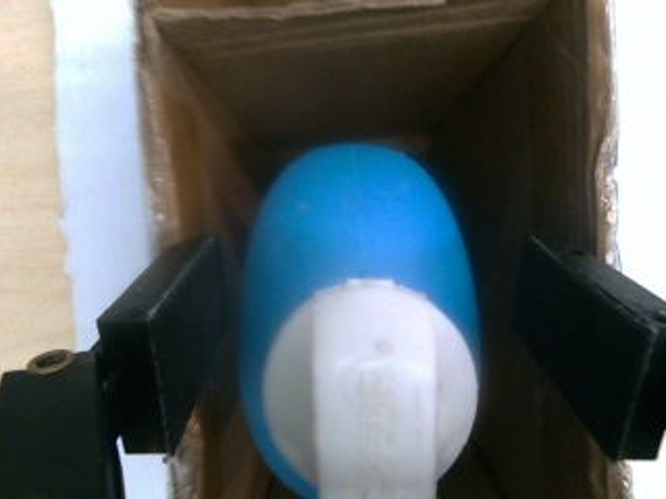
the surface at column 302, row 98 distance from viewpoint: 146 millimetres
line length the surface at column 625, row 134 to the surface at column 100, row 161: 304 millimetres
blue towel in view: no
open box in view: yes
